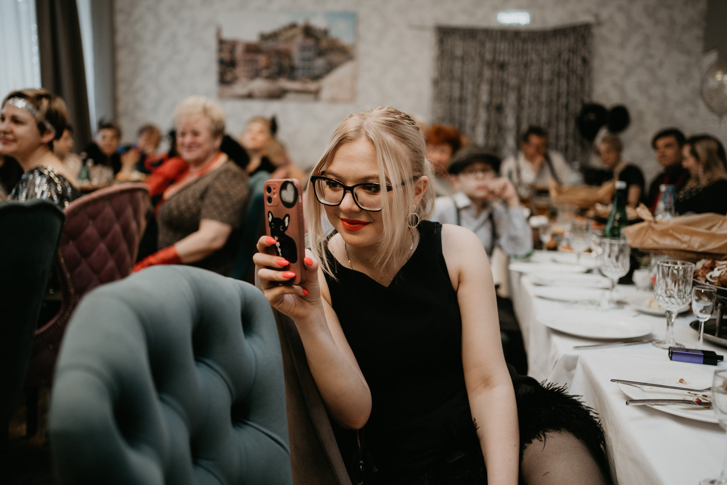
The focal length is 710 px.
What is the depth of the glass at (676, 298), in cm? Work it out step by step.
Edge pixels: (675, 260), (668, 347)
Actual span ≈ 18.8 cm
Span in pixels = √((675 − 668)² + (347 − 260)²) = 87 px
Depth = focal length × actual span / span in pixels = 710 × 18.8 / 87 = 153.4 cm
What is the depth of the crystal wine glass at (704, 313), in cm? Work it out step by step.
Edge pixels: (705, 285), (700, 349)
Actual span ≈ 13.5 cm
Span in pixels = √((705 − 700)² + (349 − 285)²) = 64 px
Depth = focal length × actual span / span in pixels = 710 × 13.5 / 64 = 149.8 cm
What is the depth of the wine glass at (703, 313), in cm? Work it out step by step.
Edge pixels: (705, 286), (700, 349)
Actual span ≈ 13.4 cm
Span in pixels = √((705 − 700)² + (349 − 286)²) = 63 px
Depth = focal length × actual span / span in pixels = 710 × 13.4 / 63 = 151.0 cm
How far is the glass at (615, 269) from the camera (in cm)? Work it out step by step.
Edge pixels: (614, 237), (611, 306)
Actual span ≈ 18.1 cm
Span in pixels = √((614 − 611)² + (306 − 237)²) = 69 px
Depth = focal length × actual span / span in pixels = 710 × 18.1 / 69 = 186.2 cm
